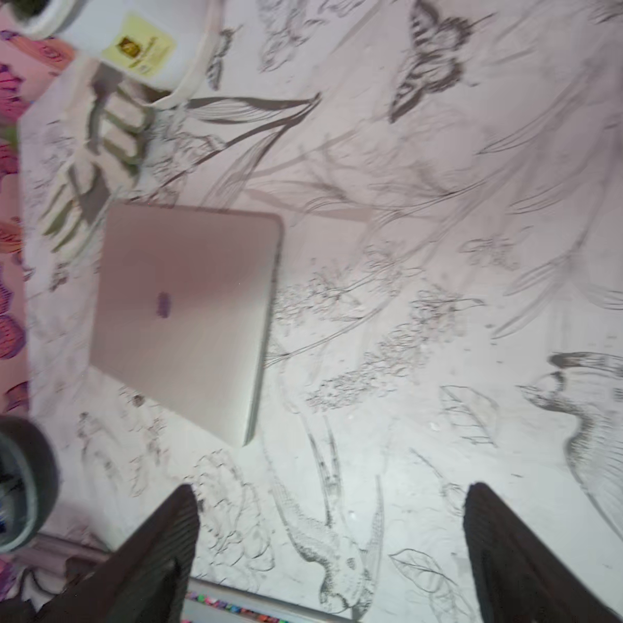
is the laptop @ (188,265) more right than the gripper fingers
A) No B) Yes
A
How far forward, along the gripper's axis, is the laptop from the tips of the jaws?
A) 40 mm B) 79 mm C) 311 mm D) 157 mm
C
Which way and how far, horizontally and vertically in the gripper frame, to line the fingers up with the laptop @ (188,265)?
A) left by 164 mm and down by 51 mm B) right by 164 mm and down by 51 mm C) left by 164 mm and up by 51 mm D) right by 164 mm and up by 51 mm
A
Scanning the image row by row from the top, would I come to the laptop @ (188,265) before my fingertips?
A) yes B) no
A
